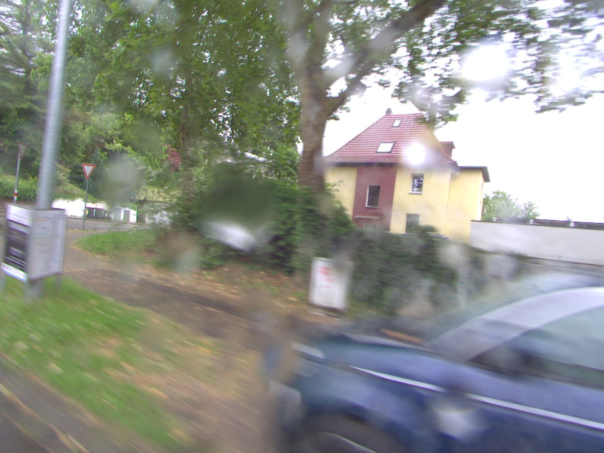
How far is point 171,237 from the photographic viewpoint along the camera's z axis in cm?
1183

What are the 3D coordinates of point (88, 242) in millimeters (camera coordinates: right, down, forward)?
(-7194, 511, 12410)

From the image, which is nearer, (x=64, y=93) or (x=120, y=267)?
(x=64, y=93)

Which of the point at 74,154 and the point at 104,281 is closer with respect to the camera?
the point at 104,281

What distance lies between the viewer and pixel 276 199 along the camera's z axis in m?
9.63

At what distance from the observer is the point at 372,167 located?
29688mm

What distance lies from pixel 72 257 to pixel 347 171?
24.1m

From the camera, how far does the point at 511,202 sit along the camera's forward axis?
151 feet

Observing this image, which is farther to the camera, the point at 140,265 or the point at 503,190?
the point at 503,190

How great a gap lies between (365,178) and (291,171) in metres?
13.2

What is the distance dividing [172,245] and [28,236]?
7235 millimetres

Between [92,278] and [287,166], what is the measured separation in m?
10.7

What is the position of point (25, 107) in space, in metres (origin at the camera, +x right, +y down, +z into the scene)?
(-24.23, -10.08, 32.50)

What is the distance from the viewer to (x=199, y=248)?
10.8m

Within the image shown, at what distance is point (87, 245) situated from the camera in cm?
1162

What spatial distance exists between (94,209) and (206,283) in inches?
1272

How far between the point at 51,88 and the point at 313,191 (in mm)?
5052

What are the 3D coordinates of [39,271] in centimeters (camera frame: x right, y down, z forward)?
(-338, 56, 473)

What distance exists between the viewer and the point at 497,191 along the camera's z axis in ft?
149

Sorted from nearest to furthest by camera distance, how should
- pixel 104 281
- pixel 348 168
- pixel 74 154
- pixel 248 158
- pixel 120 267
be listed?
pixel 104 281, pixel 120 267, pixel 248 158, pixel 348 168, pixel 74 154

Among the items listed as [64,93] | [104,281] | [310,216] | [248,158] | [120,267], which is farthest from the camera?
[248,158]

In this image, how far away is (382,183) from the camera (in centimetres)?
2920

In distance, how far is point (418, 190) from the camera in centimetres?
2876
